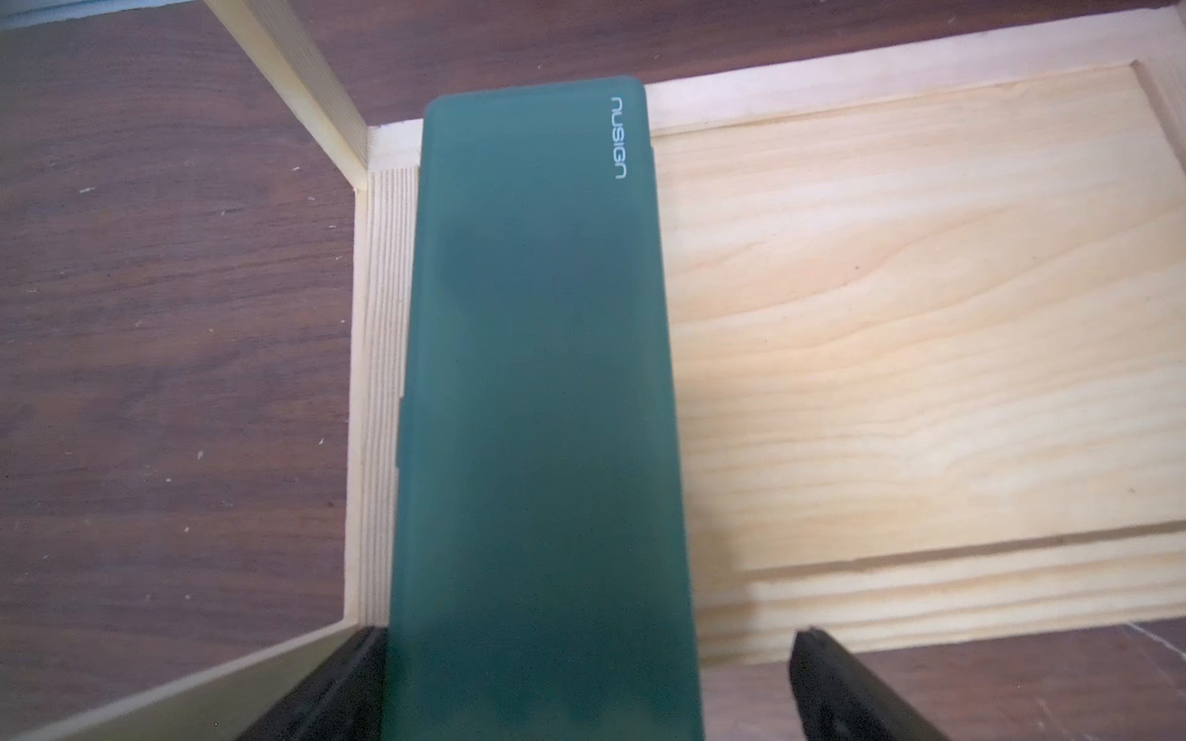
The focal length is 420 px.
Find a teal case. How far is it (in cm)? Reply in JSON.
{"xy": [541, 639], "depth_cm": 8.9}
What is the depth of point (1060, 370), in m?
0.121
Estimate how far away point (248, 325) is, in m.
0.168
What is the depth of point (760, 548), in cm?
11.5
